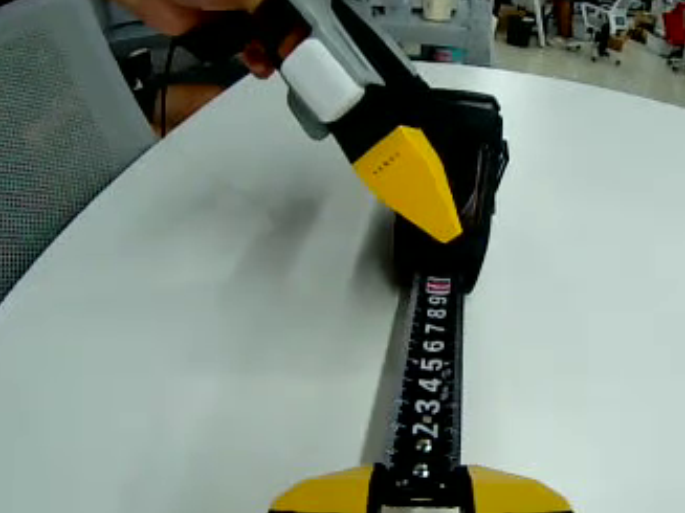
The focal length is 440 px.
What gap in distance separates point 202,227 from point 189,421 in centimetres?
13.9

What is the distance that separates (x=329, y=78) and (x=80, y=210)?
0.907ft

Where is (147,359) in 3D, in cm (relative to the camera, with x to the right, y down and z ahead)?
(-9.6, 4.8, 19.7)

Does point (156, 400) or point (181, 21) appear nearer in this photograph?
point (156, 400)

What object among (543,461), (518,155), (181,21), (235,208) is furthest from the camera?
(518,155)

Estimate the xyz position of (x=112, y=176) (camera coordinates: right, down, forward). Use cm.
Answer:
(-21.2, -7.0, 36.0)

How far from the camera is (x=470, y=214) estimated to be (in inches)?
7.41

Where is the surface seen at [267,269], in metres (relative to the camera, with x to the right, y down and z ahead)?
(-0.042, 0.007, 0.243)

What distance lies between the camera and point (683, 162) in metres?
0.334

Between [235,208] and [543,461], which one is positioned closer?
[543,461]

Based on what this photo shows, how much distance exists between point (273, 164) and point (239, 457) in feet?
0.762

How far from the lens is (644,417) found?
15.1 centimetres

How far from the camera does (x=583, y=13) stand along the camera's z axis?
10.852 feet

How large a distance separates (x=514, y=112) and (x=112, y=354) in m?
0.408

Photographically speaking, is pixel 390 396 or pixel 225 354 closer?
pixel 390 396

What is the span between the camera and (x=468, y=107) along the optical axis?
0.184 metres

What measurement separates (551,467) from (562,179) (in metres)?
0.234

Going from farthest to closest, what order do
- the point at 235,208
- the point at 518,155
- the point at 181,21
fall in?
1. the point at 518,155
2. the point at 235,208
3. the point at 181,21

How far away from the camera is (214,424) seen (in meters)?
0.170

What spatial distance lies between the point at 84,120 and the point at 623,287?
428 mm

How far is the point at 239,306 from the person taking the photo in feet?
0.729

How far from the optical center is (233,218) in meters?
0.283

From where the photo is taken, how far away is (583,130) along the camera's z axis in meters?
0.378
